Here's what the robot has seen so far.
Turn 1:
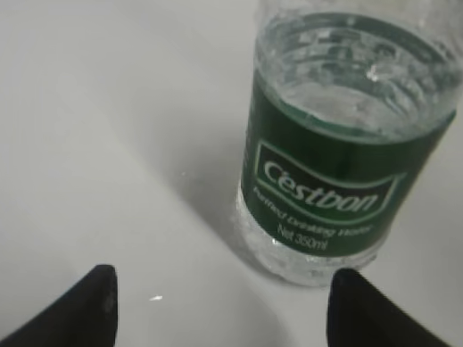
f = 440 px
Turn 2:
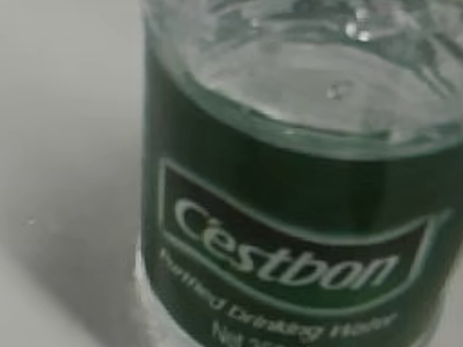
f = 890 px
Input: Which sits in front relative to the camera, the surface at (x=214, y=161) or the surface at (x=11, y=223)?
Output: the surface at (x=214, y=161)
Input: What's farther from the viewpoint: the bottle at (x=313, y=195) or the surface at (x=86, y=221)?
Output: the surface at (x=86, y=221)
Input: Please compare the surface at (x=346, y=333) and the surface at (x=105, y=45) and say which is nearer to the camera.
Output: the surface at (x=346, y=333)
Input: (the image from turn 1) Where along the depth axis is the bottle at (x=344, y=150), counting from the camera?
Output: 4.3 inches
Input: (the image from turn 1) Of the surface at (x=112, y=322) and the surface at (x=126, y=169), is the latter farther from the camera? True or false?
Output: true
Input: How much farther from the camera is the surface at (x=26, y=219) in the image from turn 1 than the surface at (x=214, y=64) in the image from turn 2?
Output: 2.7 inches
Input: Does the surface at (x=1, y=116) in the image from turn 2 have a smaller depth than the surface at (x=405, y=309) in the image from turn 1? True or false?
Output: false
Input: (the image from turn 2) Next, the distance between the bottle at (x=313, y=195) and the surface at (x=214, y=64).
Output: 0.8 inches
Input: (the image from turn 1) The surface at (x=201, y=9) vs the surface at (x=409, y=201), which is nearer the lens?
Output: the surface at (x=409, y=201)
